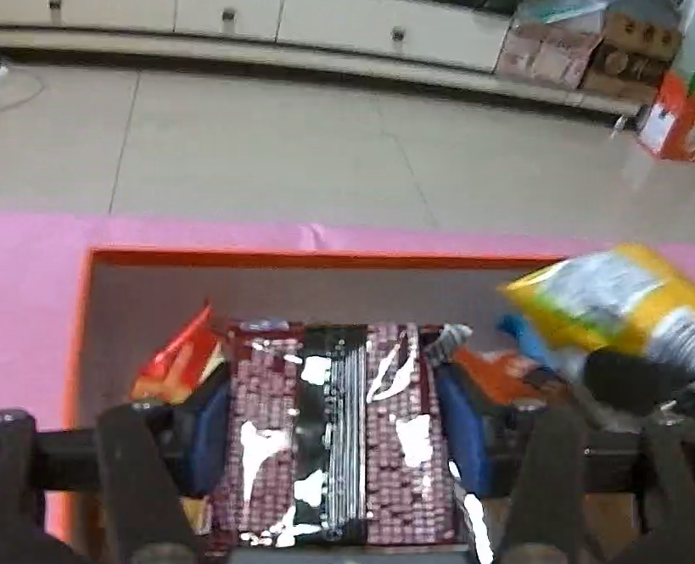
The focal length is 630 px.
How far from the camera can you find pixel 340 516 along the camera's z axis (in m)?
0.123

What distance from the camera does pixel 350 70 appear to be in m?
1.462

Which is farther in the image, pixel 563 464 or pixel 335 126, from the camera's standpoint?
pixel 335 126

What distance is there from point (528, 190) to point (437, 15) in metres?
0.466

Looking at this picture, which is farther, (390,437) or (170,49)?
(170,49)

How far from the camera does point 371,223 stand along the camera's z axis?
1170 millimetres

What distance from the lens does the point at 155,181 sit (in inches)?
43.53

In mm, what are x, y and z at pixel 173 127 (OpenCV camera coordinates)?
(-357, -311, 1235)

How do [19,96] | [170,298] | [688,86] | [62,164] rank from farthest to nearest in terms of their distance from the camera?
[688,86]
[19,96]
[62,164]
[170,298]

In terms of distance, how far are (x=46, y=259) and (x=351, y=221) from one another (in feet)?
2.654

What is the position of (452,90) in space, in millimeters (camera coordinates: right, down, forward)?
(286, -516, 1643)

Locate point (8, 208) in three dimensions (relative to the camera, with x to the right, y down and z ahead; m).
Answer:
(-0.580, -0.115, 0.966)

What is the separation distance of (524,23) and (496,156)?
35.4cm

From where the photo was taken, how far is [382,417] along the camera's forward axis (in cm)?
13.4

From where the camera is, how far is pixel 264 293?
27.6cm

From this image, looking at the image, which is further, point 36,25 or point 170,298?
point 36,25

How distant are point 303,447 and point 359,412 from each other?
14mm

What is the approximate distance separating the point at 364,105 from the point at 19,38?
2.758 ft

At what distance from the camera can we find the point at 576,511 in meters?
0.072

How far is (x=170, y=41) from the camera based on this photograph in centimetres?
132.4

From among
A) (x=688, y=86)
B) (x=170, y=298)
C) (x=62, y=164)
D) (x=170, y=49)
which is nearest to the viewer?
(x=170, y=298)

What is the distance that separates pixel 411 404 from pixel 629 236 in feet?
4.390

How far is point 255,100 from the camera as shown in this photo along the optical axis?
138.0cm
